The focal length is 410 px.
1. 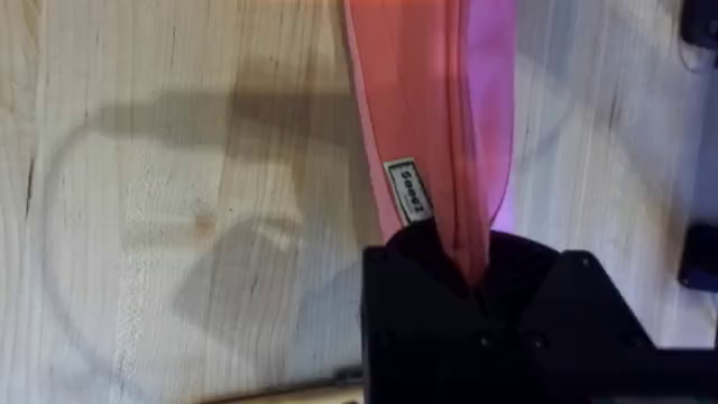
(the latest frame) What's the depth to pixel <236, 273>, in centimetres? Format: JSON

{"value_cm": 22.9}

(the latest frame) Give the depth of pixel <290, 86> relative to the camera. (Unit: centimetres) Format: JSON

{"value_cm": 22.9}

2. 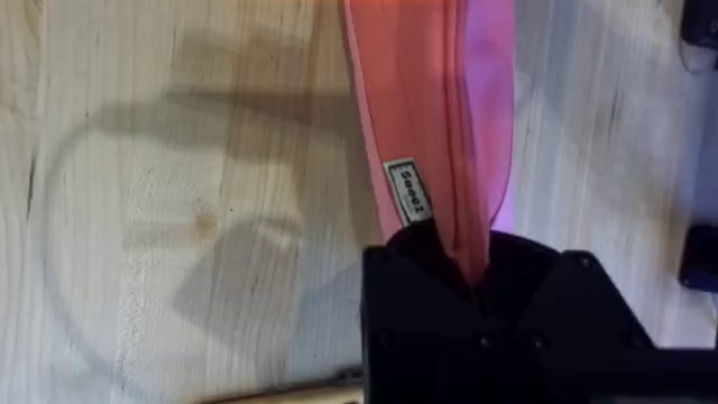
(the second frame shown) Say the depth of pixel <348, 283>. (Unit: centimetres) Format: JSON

{"value_cm": 24.3}

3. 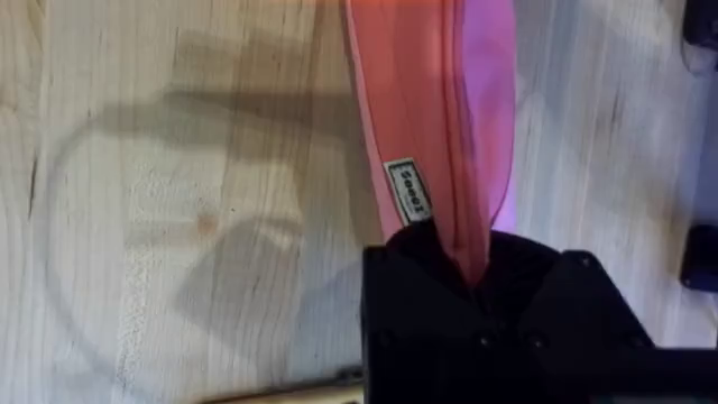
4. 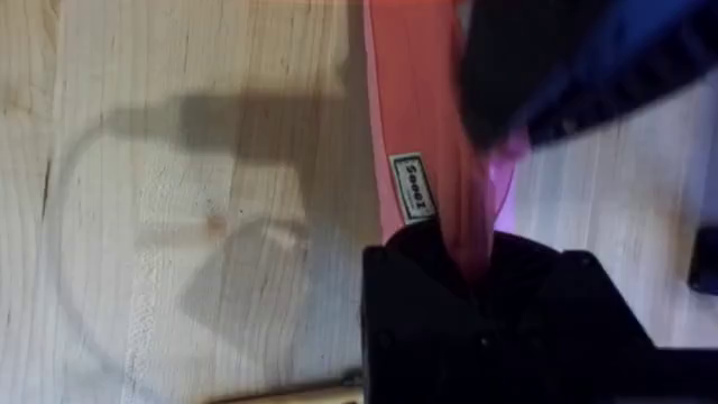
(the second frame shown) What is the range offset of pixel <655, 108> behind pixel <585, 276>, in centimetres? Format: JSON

{"value_cm": 15.4}

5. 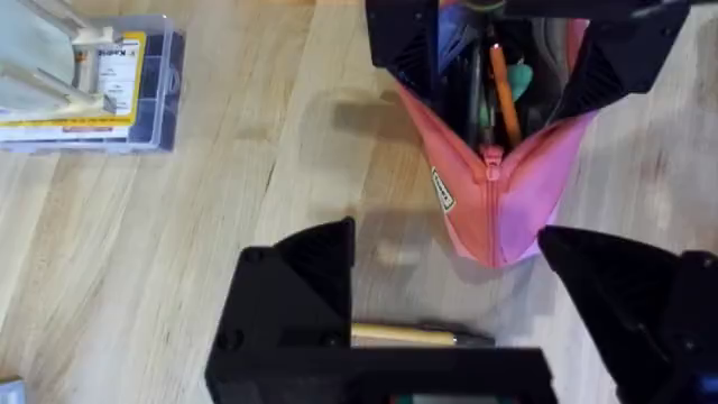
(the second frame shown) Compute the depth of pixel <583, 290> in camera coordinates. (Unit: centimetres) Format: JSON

{"value_cm": 12.1}

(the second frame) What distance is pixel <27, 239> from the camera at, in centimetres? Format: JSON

{"value_cm": 20.7}

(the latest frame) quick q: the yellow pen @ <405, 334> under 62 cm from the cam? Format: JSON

{"value": true}

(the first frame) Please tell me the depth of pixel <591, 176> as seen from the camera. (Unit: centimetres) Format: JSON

{"value_cm": 27.3}

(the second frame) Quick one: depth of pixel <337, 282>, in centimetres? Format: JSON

{"value_cm": 24.1}

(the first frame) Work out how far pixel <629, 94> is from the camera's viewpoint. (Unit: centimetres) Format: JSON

{"value_cm": 27.6}

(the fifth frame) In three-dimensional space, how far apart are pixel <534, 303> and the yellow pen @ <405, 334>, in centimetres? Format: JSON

{"value_cm": 11.2}

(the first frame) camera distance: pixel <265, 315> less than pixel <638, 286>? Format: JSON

{"value": true}

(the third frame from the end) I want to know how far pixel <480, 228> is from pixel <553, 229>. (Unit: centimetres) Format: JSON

{"value_cm": 13.8}

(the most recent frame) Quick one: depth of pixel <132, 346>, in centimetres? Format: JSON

{"value_cm": 38.5}

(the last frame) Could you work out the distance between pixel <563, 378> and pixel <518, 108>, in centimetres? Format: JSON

{"value_cm": 22.7}

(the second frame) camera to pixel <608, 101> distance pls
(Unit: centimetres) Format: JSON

{"value_cm": 27.2}

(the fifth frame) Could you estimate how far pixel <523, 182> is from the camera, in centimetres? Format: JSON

{"value_cm": 27.5}

